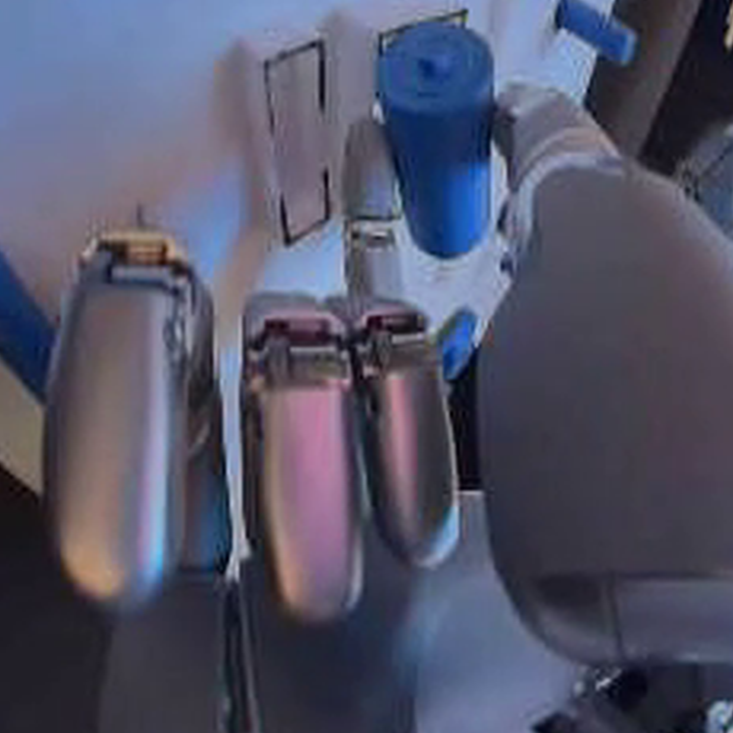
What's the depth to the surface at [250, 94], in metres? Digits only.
0.111
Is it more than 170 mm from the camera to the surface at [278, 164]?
No.
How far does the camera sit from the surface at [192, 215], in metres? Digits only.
0.124
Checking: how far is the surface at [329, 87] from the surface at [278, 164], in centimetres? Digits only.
2.4
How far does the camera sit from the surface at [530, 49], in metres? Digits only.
0.180
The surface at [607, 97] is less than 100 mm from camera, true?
No.
